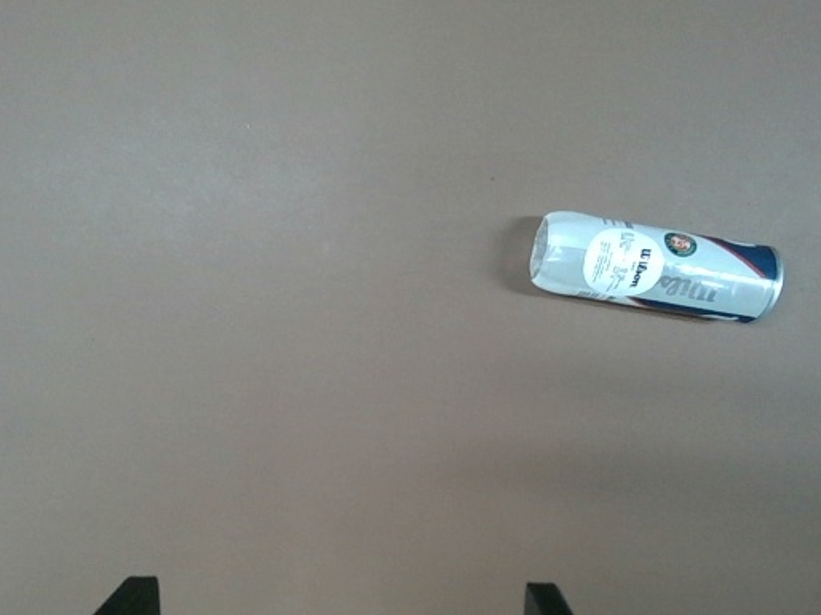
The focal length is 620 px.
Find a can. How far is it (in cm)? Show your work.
Position in the image: (657, 270)
Endpoints: (650, 307), (663, 229)
Size in the image = √((663 − 650)² + (307 − 229)²) = 79 px
True size ≈ 6.9 cm
Distance = focal length × true size ÷ size in the image = 620 × 6.9 ÷ 79 = 54.2 cm
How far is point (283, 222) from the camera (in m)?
0.622
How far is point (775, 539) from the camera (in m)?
0.666
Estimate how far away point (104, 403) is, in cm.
66.5
